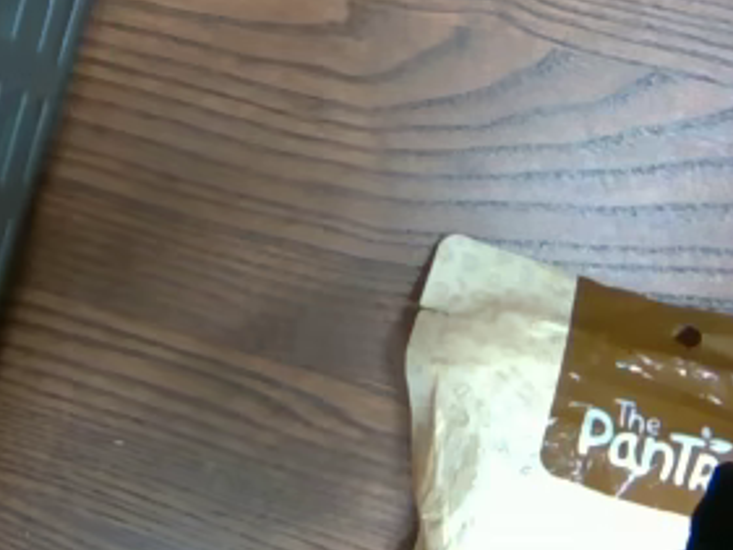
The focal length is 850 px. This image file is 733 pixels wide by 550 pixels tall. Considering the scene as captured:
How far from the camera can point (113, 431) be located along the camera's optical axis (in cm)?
28.5

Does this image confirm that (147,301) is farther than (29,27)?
Yes

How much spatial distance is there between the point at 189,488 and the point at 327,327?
0.238 ft

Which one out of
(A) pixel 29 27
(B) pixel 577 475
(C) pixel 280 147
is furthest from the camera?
(C) pixel 280 147

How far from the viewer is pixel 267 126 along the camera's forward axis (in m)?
0.276

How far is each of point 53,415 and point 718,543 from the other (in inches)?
9.33

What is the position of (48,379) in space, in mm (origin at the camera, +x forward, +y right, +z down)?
(283, -110, 36)

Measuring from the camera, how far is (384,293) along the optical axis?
281mm

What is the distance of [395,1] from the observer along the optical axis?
27.3 cm

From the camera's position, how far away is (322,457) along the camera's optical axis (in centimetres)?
28.6

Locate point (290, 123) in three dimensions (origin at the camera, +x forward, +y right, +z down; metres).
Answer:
(0.276, -0.025, -0.050)

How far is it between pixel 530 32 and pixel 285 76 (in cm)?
7.9

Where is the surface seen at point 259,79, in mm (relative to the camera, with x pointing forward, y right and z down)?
(275, -36, -65)

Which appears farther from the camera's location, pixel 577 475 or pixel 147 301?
pixel 147 301

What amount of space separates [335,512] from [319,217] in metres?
0.097

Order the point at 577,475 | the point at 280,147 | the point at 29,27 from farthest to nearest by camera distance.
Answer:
the point at 280,147, the point at 577,475, the point at 29,27

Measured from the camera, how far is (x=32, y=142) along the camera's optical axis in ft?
0.835

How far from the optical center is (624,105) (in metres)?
0.276

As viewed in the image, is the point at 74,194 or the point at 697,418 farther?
the point at 74,194

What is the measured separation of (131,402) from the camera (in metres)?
0.284

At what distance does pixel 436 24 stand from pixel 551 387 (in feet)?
0.386

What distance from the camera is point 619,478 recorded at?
0.819ft

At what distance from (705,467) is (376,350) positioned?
9.8 centimetres
